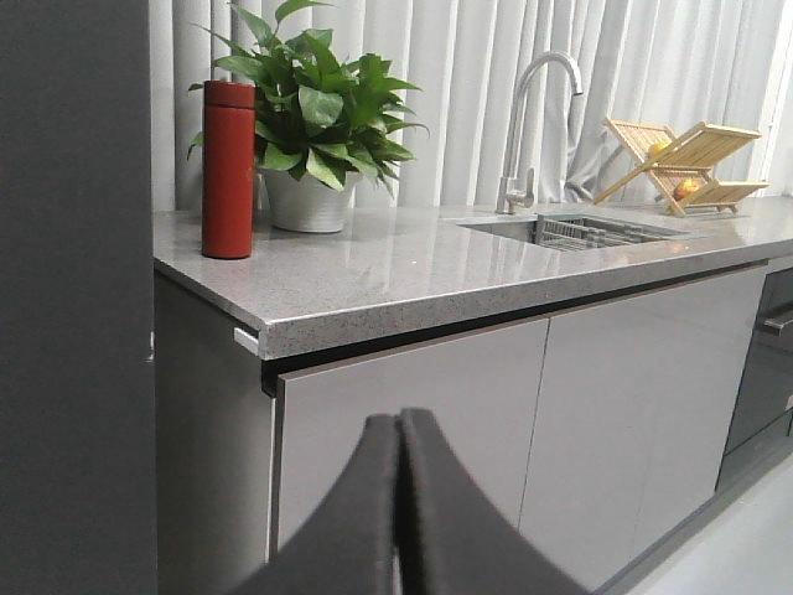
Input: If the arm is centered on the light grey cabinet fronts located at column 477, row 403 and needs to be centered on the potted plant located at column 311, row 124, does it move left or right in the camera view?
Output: left
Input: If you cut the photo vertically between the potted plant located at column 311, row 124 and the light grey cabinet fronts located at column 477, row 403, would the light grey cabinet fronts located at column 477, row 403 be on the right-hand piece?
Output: yes
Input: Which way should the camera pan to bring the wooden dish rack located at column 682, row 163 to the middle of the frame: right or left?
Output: right
